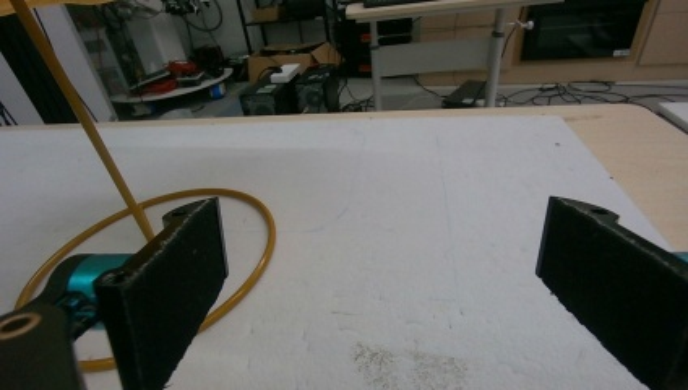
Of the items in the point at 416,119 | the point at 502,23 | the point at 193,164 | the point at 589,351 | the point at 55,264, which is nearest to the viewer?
the point at 589,351

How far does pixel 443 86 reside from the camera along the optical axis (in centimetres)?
247.7

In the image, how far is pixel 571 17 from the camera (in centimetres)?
212.2

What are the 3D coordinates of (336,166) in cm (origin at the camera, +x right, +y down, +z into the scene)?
(-0.6, -2.5, 31.4)

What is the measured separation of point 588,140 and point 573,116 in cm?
6.9

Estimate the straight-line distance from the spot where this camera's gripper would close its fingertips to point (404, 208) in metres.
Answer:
0.144

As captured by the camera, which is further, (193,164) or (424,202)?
(193,164)

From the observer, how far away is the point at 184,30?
3.075 m

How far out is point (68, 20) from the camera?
205.7 cm

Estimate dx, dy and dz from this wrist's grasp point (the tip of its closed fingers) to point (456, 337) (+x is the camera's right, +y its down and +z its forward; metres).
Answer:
(0.044, 0.060, 0.052)

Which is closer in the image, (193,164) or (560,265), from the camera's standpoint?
(560,265)

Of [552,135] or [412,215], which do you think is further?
[552,135]

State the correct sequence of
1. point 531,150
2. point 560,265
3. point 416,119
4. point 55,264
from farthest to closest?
point 416,119
point 531,150
point 55,264
point 560,265

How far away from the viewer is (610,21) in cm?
208.6

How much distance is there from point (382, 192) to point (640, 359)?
0.685ft

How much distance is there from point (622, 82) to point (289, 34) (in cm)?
246.9

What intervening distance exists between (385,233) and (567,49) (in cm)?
259.6

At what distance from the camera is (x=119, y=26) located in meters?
2.647

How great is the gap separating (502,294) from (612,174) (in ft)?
0.634

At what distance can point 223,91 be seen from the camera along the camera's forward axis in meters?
2.905

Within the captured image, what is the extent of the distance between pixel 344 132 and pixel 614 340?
1.057 ft

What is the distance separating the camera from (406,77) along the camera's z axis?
2.744 meters

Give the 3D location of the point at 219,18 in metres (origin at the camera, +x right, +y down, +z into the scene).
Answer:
(-1.069, -1.518, 3.032)

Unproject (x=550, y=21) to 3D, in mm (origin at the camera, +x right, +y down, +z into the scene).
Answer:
(1279, -1064, 2159)

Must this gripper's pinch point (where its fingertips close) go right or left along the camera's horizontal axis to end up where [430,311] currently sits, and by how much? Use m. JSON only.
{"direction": "right", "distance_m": 0.035}

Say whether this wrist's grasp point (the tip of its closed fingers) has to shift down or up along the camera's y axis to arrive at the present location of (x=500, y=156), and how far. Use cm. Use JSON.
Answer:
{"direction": "up", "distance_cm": 3.9}

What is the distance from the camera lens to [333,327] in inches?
6.92
